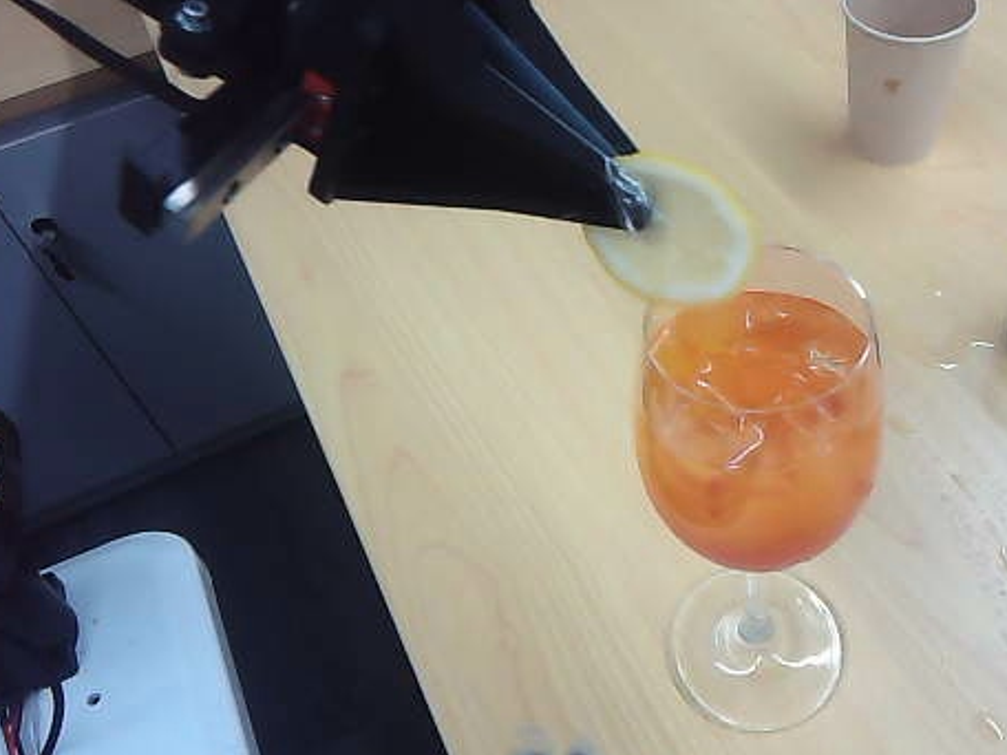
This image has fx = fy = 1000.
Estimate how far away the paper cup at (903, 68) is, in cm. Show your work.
Real size ≈ 5.9 cm
Endpoints: (849, 68), (955, 68)
Size in the image = 955 - 849 = 106 px
Depth = focal length × real size / size in the image = 1000 × 5.9 / 106 = 55.7 cm
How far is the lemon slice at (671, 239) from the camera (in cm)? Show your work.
Real size ≈ 3.8 cm
Endpoints: (642, 295), (706, 174)
Size in the image = √((706 - 642)² + (295 - 174)²) = 137 px
Depth = focal length × real size / size in the image = 1000 × 3.8 / 137 = 27.7 cm
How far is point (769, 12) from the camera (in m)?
0.748
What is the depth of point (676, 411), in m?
0.280
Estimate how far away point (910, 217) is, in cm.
59.2
